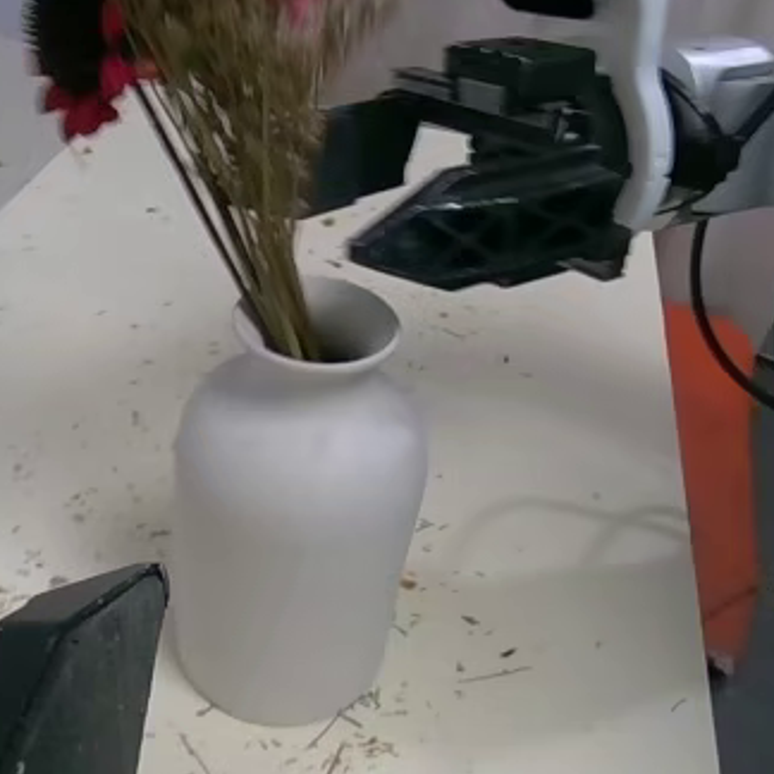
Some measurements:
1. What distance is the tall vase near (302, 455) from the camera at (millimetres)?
Approximately 243 millimetres
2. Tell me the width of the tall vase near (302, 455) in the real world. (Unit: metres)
Approximately 0.069 metres
